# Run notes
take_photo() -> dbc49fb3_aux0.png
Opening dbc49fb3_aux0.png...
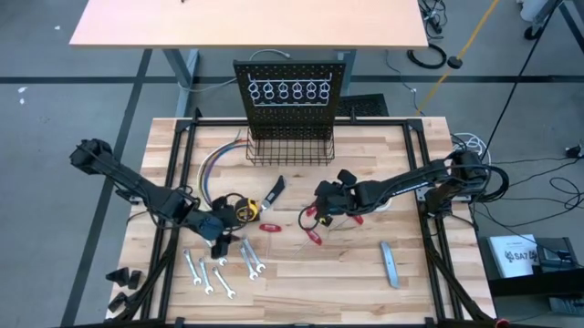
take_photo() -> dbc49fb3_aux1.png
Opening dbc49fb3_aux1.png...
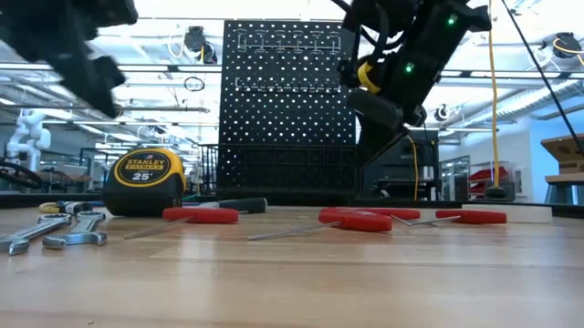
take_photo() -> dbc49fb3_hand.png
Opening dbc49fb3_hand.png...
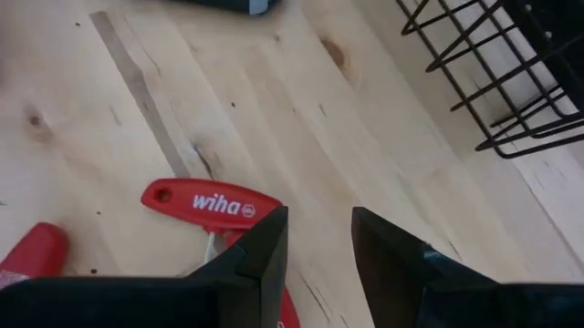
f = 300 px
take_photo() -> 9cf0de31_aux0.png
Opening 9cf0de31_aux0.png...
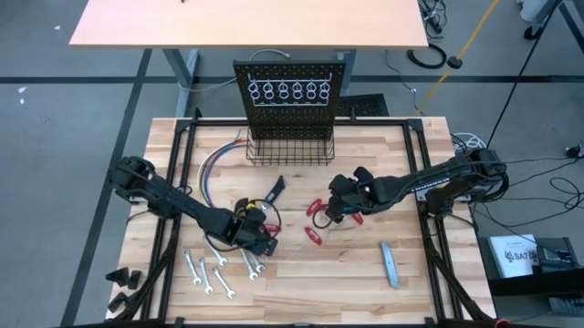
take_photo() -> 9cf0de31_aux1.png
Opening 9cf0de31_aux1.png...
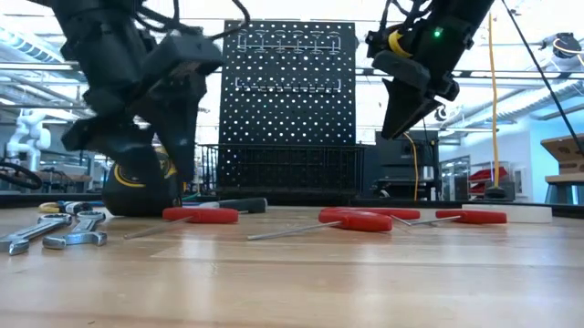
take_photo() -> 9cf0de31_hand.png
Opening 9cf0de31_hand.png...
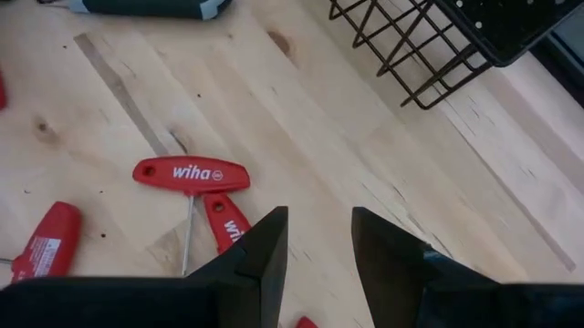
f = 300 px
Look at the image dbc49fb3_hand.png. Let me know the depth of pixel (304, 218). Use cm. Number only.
17.9
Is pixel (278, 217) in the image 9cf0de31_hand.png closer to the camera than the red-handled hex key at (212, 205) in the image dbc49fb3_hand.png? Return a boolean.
true
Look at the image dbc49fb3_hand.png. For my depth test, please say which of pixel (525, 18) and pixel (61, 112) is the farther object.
pixel (525, 18)
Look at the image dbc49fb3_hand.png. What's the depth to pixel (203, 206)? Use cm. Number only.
15.5
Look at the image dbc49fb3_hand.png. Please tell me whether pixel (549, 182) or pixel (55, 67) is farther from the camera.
pixel (549, 182)
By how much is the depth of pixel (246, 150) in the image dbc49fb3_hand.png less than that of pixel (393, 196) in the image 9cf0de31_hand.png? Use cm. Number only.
5.4
